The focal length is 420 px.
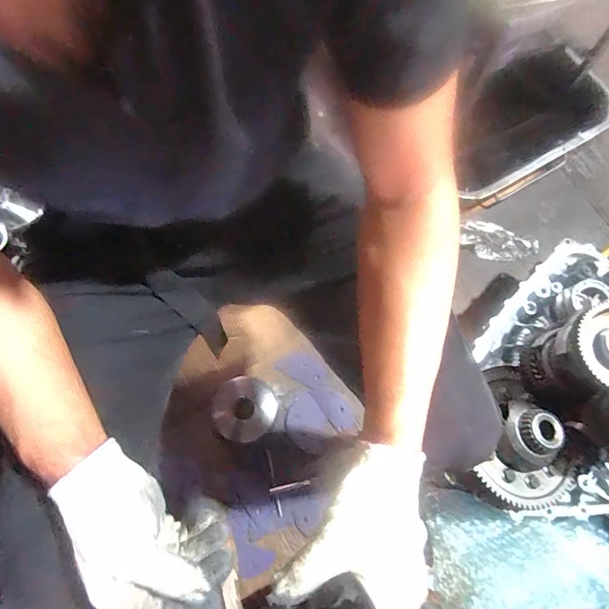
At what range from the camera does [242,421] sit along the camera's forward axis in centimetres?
87.5

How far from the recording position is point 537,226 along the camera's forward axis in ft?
4.24

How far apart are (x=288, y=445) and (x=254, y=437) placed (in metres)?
0.07

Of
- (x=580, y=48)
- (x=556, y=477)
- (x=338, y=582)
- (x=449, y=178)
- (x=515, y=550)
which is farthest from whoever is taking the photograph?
(x=580, y=48)

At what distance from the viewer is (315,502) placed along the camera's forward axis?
2.663 ft

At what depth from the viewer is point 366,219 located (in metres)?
0.37

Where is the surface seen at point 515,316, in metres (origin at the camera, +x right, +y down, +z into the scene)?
(0.429, 0.024, 0.848)

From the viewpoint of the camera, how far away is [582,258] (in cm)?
85.7

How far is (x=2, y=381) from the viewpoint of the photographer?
1.123ft

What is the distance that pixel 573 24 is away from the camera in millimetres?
1095

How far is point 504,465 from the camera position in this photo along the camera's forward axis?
0.68 m

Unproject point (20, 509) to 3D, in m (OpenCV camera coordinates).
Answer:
(-0.521, 0.376, 0.764)

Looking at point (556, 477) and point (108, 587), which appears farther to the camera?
point (556, 477)

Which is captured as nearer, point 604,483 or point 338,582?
point 338,582

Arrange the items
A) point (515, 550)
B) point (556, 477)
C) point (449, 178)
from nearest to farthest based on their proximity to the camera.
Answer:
point (449, 178) → point (556, 477) → point (515, 550)

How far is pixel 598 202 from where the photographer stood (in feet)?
3.81

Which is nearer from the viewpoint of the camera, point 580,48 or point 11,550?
point 11,550

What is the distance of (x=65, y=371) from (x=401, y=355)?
0.30 m

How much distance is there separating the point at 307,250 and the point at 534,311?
1.912 ft

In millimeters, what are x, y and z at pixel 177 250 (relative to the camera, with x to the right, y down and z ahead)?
(-139, -60, 456)

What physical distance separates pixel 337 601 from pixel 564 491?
586mm

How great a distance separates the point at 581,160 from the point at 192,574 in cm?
138.5

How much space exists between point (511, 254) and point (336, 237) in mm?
761
